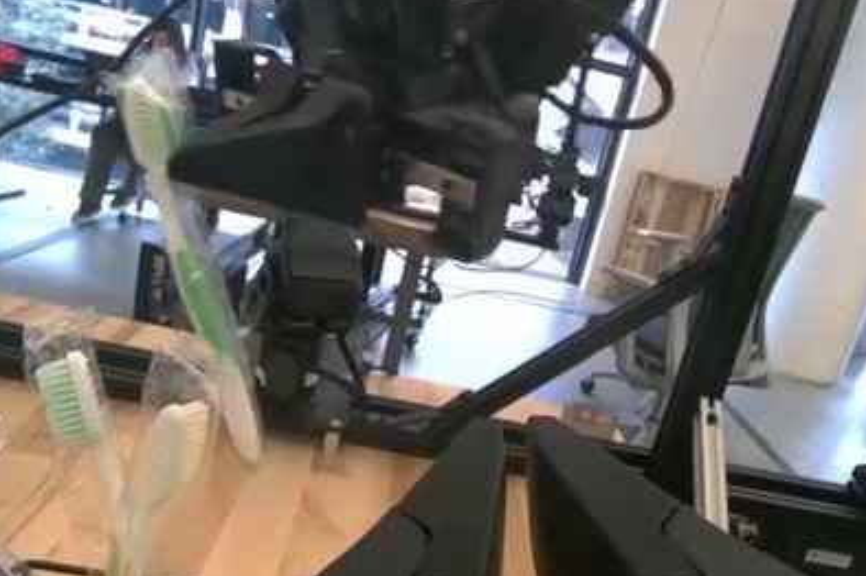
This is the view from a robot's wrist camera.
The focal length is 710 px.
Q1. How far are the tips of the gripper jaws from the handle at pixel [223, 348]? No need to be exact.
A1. 20 centimetres

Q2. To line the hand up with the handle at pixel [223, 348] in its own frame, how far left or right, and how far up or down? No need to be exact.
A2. left 10 centimetres and down 5 centimetres

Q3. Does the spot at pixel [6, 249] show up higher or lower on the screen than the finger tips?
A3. higher

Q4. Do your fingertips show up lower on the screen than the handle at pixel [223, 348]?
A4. yes

